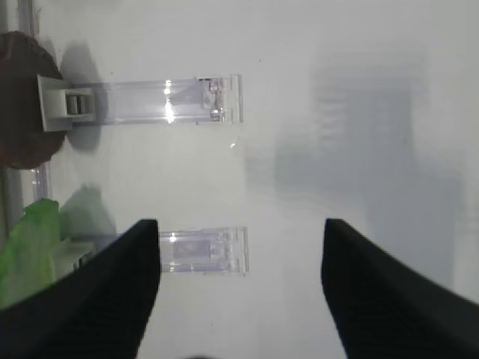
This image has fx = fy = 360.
<question>Does the patty at (19,96) appear on the left or right relative to the tool tip?</question>
<answer>Left.</answer>
<question>Along the approach direction, how far must the gripper still advance to reach the patty at (19,96)? Roughly is fine. Write numbers in words.</question>
<answer>Thirteen centimetres.</answer>
